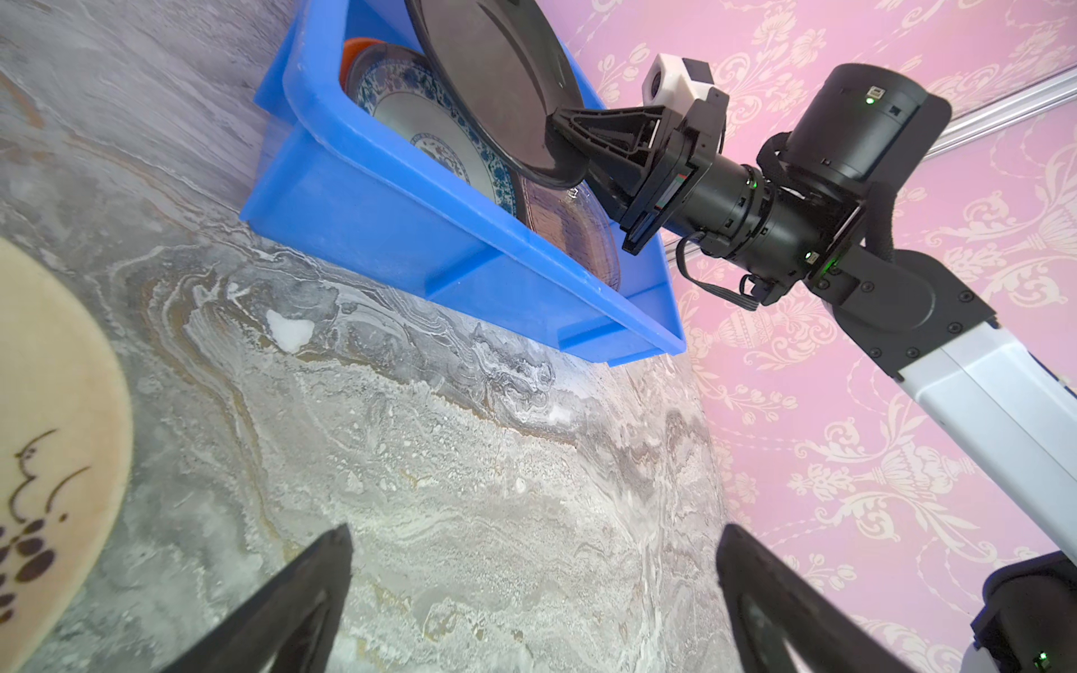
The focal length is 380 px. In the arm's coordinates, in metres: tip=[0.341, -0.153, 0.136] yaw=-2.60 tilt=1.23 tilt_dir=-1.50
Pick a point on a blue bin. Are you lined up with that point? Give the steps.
Blue bin: at (353, 197)
Spot straight below the gripper: (306, 555)
Gap right in the picture ≈ -0.045 m (as if seen from straight overhead; perspective puts the point's pixel right of the landing spot)
Gap up in the picture ≈ 0.121 m
Picture right, in the arm's axes = (cos(yaw), sin(yaw)) = (cos(-2.60), sin(-2.60)) = (-0.857, -0.516)
Picture up, in the arm's axes = (-sin(yaw), cos(yaw)) = (0.516, -0.857)
Move = gap right × picture right + gap up × picture up = -0.045 × (-0.857, -0.516) + 0.121 × (0.516, -0.857) = (0.101, -0.080) m
Goal = tip + move = (0.341, -0.153) + (0.101, -0.080) = (0.442, -0.233) m
Distance to move = √(0.101² + (-0.080)²) = 0.129 m
Lined up (within 0.02 m)? 0.129 ≥ 0.02, so no
